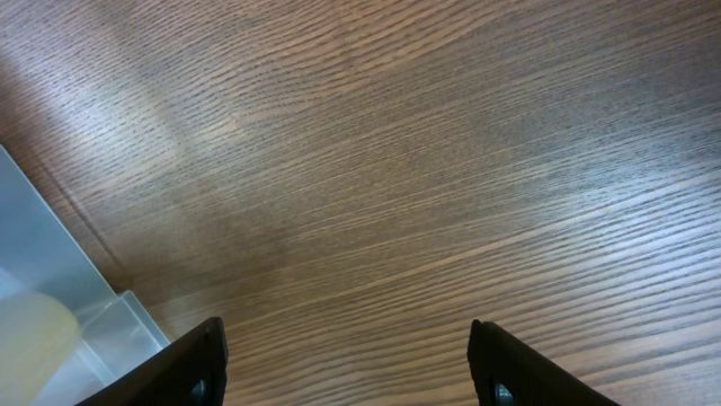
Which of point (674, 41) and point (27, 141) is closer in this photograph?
point (674, 41)

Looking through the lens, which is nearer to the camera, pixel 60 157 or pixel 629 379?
pixel 60 157

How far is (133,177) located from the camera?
0.227m

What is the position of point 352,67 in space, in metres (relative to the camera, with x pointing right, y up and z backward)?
(-0.003, 0.071, -0.194)

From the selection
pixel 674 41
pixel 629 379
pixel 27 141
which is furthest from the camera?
pixel 629 379

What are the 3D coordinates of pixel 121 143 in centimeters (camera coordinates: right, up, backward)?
(-14.3, 3.5, -21.9)

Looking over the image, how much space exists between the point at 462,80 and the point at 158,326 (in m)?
0.269

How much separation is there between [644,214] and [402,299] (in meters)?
0.154

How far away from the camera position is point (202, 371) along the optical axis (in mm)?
79

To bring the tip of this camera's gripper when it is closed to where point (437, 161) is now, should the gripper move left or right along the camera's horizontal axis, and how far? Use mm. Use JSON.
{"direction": "right", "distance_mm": 46}

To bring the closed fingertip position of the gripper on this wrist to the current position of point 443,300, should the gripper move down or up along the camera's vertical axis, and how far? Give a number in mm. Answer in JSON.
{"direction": "down", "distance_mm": 31}

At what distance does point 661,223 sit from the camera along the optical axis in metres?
0.214

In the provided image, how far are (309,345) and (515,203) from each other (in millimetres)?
173

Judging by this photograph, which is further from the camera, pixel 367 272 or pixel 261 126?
pixel 367 272

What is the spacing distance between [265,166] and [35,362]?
189 millimetres

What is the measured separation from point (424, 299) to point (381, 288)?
0.030 m

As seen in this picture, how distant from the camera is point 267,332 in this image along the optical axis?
26.4cm

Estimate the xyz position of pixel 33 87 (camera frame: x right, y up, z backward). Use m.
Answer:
(-0.188, 0.066, -0.210)

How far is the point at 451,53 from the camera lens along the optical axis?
188mm

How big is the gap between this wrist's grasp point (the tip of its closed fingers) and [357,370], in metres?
0.200

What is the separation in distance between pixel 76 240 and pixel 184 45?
0.155m

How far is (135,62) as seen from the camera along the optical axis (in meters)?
0.201

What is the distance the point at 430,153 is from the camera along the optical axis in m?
0.208

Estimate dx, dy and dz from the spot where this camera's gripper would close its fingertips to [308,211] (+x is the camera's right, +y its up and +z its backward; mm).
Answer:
(-30, 29, -132)

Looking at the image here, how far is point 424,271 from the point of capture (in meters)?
0.237

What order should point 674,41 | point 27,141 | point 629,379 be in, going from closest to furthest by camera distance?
point 674,41
point 27,141
point 629,379

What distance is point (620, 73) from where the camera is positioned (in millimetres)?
186
